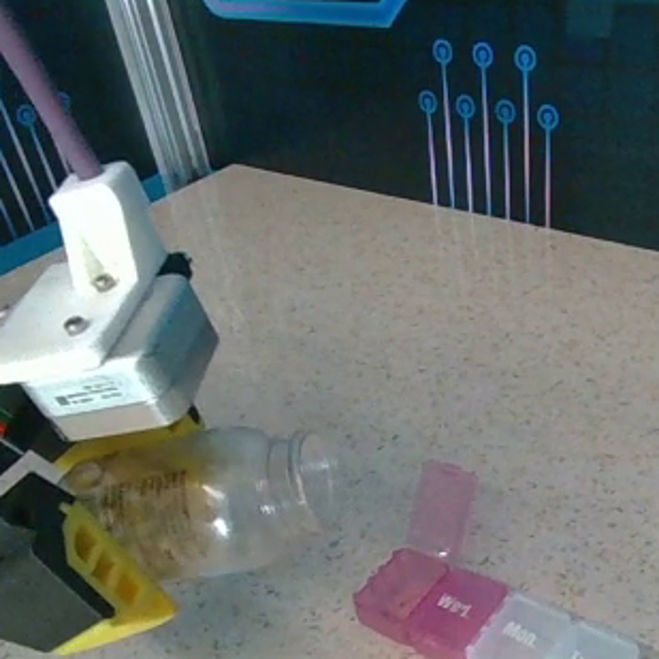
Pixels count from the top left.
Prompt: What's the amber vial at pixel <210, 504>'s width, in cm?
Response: 4.7 cm or so.

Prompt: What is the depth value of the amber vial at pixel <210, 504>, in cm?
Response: I'd say 26.8 cm.

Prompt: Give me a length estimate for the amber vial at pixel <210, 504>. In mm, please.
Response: It measures roughly 77 mm.

